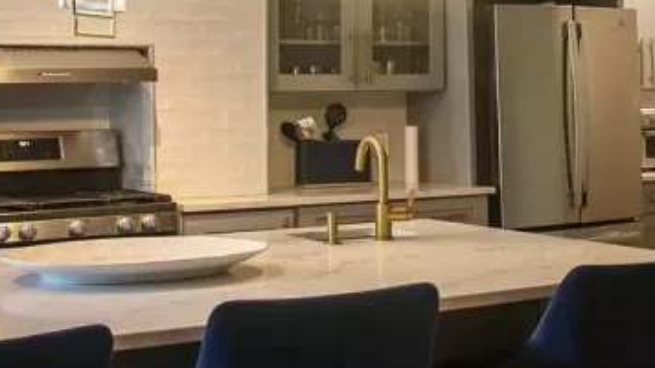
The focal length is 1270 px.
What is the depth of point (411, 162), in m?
3.997
